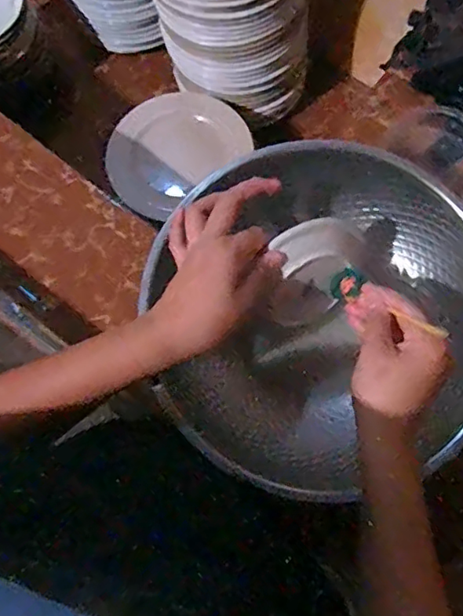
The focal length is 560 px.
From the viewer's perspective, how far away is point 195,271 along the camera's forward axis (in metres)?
0.44

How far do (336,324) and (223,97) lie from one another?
451mm

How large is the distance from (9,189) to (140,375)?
12.73 inches

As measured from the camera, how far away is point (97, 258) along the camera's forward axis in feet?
1.98

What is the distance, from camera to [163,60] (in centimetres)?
94.7

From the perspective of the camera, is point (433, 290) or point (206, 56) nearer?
point (433, 290)

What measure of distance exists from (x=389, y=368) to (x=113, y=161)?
0.56 m

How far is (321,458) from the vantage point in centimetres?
50.3

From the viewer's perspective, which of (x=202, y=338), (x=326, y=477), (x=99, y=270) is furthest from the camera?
(x=99, y=270)

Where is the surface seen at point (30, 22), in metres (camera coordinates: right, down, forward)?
(-0.285, -0.409, 0.815)

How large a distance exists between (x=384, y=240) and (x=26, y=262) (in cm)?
37.5

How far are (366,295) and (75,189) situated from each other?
349 mm

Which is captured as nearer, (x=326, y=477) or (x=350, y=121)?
(x=326, y=477)

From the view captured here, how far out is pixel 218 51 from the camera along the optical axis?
0.75 metres

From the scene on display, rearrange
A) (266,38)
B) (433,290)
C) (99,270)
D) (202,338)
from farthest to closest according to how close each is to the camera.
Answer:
(266,38) → (99,270) → (433,290) → (202,338)

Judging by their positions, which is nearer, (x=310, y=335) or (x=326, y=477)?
(x=326, y=477)

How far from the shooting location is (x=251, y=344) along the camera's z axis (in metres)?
0.56

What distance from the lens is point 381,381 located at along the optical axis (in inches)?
16.22

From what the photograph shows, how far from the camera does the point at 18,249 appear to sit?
610mm

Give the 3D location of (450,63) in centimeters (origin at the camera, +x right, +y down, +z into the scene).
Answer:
(24.2, -27.0, 60.3)

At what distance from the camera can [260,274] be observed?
1.476 feet

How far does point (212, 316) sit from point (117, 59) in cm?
68.4

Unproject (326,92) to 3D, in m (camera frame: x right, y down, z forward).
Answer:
(0.151, -0.344, 0.882)
